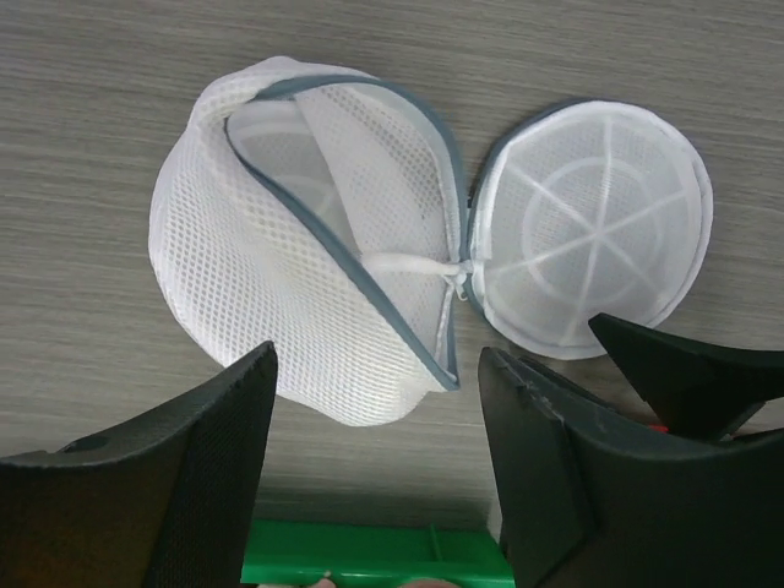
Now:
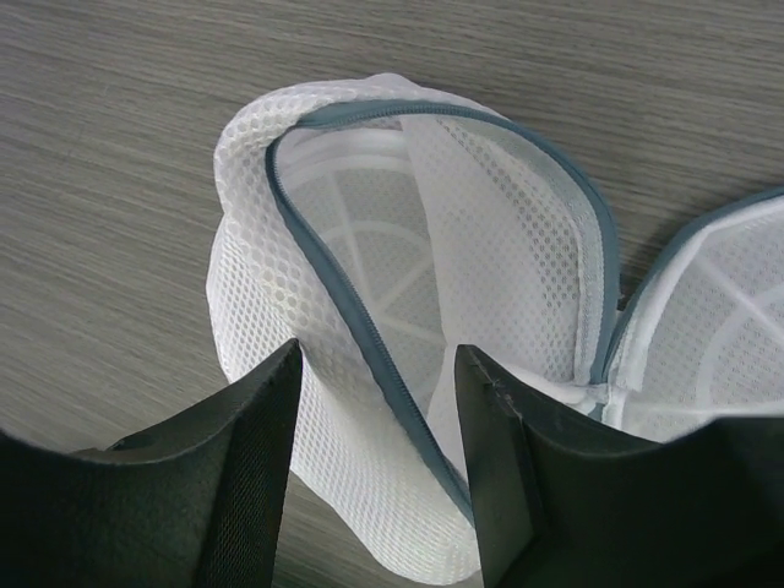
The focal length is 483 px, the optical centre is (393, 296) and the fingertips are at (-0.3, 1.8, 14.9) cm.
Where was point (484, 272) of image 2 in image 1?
[377, 195]
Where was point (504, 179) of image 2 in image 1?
[377, 127]
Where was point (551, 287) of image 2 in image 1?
[423, 199]
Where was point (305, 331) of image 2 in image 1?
[291, 257]
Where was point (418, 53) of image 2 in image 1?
[289, 39]
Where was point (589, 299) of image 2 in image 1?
[449, 203]
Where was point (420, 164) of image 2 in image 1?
[315, 123]
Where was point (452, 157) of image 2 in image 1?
[338, 115]
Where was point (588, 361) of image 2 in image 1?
[457, 246]
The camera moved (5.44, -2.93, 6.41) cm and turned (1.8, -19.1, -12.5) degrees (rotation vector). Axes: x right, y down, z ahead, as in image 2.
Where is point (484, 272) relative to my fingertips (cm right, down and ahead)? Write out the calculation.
Same point in image 1: (377, 195)
Lens distortion: small
With the camera's turn undone = (377, 195) rotated by (-1.8, 19.1, 12.5) degrees = (563, 223)
Disparity in x = 563 − 484 = 79 px
Pixels from centre = 563 − 393 = 170 px
Depth = (focal length × move right − pixels from centre × move ahead) ÷ disparity = (483 × 5.44 − 170 × 6.41) ÷ 79 = (2627.52 − 1089.7) ÷ 79 = 1537.82 ÷ 79 = 19.5 cm
Right of the camera = (x − centre x) × depth ÷ focal length = (484 − 393) × 19.5 ÷ 483 = 3.7 cm
Down from the camera = (y − centre y) × depth ÷ focal length = (272 − 296) × 19.5 ÷ 483 = -1.0 cm
From the fingertips = (right, down, depth) − fingertips = (3.7, -1.0, 19.5) − (-0.3, 1.8, 14.9) = (4.0, -2.8, 4.6) cm
Between the fingers? no
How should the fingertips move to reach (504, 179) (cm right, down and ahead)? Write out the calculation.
Same point in image 1: (377, 127)
Lens distortion: small
With the camera's turn undone = (377, 127) rotated by (-1.8, 19.1, 12.5) degrees = (579, 153)
Disparity in x = 579 − 504 = 75 px
Pixels from centre = 579 − 393 = 186 px
Depth = (focal length × move right − pixels from centre × move ahead) ÷ disparity = (483 × 5.44 − 186 × 6.41) ÷ 75 = (2627.52 − 1192.26) ÷ 75 = 1435.26 ÷ 75 = 19.1 cm
Right of the camera = (x − centre x) × depth ÷ focal length = (504 − 393) × 19.1 ÷ 483 = 4.4 cm
Down from the camera = (y − centre y) × depth ÷ focal length = (179 − 296) × 19.1 ÷ 483 = -4.6 cm
From the fingertips = (right, down, depth) − fingertips = (4.4, -4.6, 19.1) − (-0.3, 1.8, 14.9) = (4.7, -6.4, 4.2) cm
Between the fingers? no
